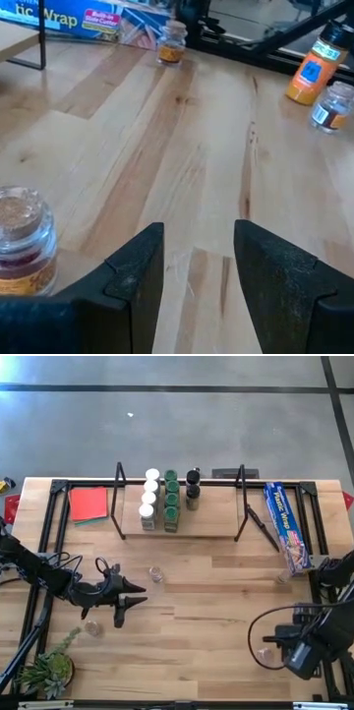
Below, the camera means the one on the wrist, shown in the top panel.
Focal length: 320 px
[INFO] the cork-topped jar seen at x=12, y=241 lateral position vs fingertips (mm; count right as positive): -82
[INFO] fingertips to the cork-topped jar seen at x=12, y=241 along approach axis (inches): 1.2
